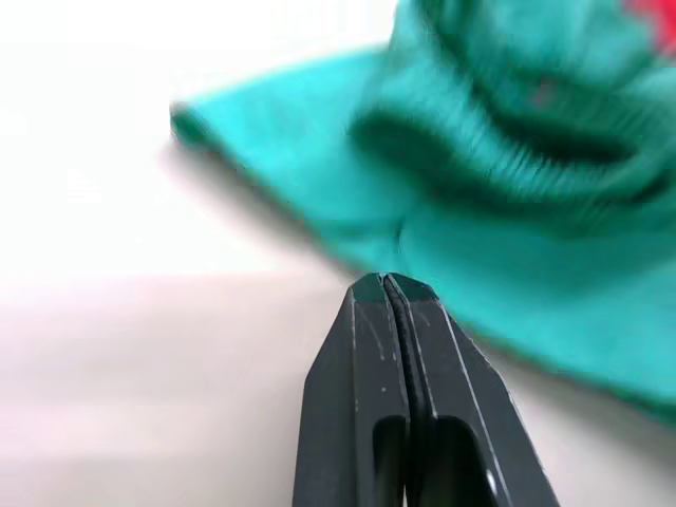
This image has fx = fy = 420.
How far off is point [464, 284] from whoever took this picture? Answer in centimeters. about 10.6 cm
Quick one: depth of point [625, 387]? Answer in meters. about 0.092 m
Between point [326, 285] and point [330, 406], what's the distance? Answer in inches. about 2.2 in
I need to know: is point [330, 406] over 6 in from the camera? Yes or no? no
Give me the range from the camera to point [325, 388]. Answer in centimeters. about 6.0 cm
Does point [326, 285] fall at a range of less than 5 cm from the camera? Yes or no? no
